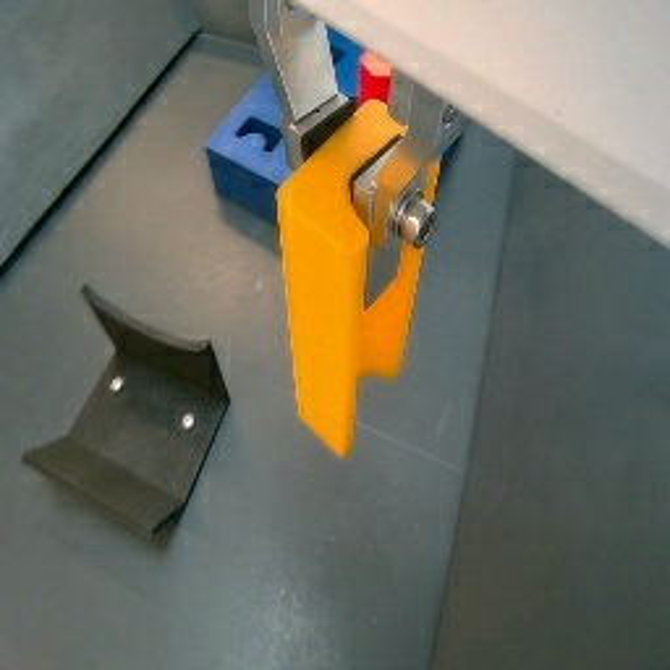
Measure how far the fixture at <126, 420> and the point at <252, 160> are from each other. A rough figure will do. 23 cm
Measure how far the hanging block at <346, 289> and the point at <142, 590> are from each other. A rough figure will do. 28 cm
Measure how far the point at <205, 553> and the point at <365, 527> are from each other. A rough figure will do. 12 cm
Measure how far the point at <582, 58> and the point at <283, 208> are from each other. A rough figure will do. 8 cm
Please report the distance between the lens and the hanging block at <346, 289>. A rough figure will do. 13 cm
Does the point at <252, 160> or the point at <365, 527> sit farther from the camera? the point at <252, 160>
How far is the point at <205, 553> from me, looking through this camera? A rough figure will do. 31 cm
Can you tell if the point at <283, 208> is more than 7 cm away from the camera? yes
